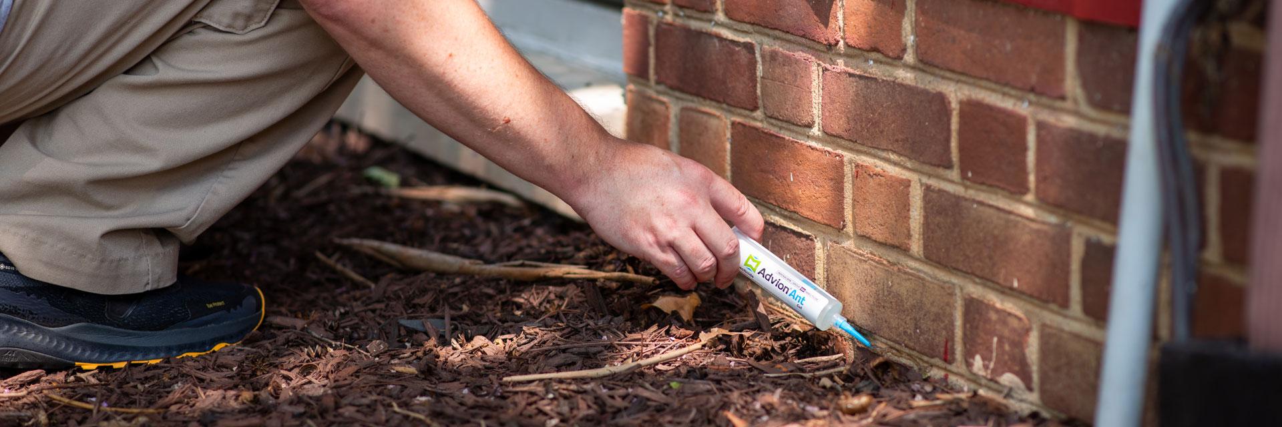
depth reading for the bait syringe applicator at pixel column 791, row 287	1.68 meters
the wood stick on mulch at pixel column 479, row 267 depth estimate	1.96 meters
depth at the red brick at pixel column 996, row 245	1.52 meters
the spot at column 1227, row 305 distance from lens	1.35 meters
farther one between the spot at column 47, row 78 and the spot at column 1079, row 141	the spot at column 47, row 78
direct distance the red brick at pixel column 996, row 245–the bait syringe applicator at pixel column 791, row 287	0.23 meters
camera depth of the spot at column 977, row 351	1.56 meters
